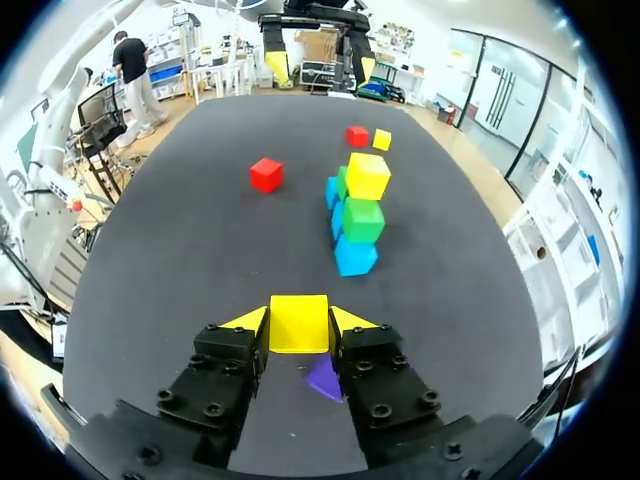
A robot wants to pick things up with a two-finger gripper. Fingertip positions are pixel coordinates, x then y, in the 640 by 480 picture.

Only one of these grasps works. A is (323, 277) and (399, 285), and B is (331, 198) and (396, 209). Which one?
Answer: B

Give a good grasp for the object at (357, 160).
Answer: [[342, 200], [387, 203]]

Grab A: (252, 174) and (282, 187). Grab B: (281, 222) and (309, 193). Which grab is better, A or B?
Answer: A

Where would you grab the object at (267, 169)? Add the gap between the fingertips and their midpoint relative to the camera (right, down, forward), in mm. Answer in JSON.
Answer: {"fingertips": [[246, 172], [288, 190]], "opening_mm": 73, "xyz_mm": [-54, -69, 269]}

